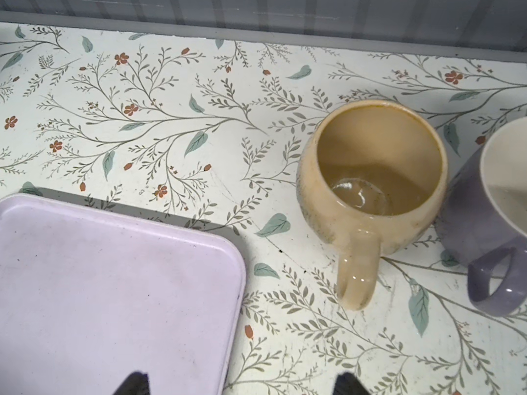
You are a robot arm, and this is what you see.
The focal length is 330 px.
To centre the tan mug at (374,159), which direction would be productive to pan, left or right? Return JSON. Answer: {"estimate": "right"}
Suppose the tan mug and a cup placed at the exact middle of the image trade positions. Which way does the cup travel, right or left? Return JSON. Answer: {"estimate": "right"}
